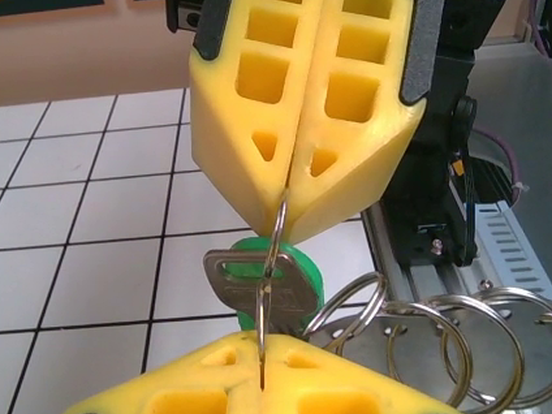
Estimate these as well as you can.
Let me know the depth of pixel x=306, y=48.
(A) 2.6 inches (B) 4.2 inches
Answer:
(B)
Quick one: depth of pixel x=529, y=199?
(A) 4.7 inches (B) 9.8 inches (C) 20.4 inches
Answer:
(C)
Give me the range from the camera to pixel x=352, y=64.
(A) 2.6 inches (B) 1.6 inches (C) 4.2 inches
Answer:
(C)
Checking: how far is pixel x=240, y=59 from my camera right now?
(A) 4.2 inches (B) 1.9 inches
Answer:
(A)
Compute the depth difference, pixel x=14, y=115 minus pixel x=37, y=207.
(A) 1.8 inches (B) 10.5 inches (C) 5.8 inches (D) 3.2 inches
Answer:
(C)
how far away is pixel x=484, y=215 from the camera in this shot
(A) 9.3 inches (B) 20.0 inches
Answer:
(B)
